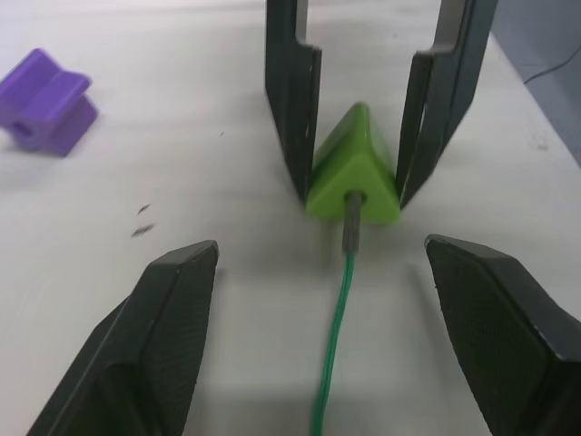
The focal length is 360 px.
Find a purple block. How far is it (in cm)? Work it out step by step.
Pixel: (47, 113)
Edges: (16, 140), (70, 73)
Span in the image = sqrt((70 - 16)**2 + (140 - 73)**2) = 86 px
Real span ~ 3.5 cm
Depth = focal length * real span / span in the image = 360 * 3.5 / 86 = 14.7 cm
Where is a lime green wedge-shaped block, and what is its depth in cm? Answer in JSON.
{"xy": [351, 159], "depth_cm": 10.6}
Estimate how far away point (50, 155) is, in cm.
15.1
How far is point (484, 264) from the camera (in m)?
0.074
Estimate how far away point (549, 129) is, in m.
0.149
